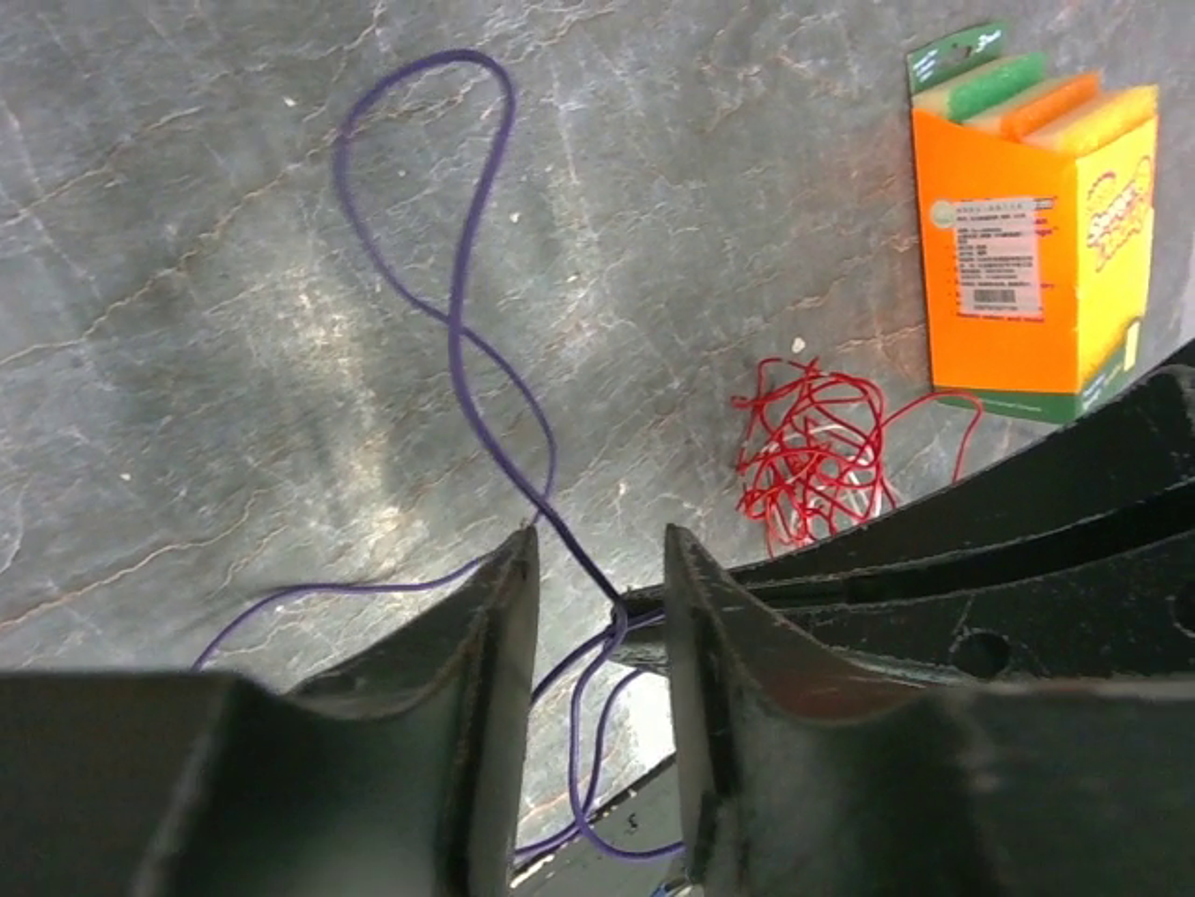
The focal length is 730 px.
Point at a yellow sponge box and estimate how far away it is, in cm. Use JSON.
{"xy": [1039, 219], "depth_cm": 28.1}
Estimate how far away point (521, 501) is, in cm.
22.7
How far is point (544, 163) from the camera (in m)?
0.207
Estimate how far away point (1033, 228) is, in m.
0.284
